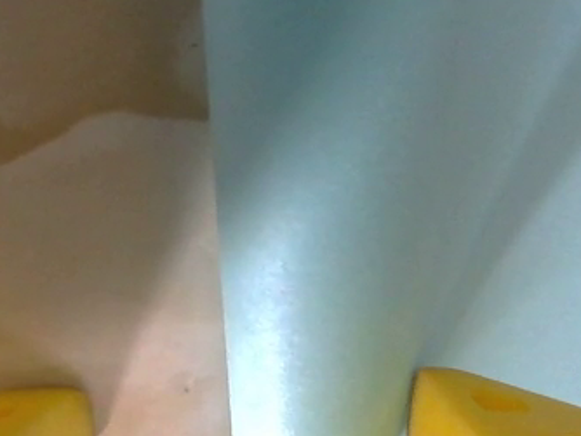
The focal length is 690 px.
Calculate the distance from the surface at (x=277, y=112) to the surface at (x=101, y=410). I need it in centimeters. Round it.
5
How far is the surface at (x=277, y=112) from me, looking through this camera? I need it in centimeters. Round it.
7
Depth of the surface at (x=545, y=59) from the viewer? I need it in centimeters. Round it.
8
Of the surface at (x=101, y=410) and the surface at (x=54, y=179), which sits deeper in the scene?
surface at (x=101, y=410)
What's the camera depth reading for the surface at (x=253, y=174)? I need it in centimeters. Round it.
8
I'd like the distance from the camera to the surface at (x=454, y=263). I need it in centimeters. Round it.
10
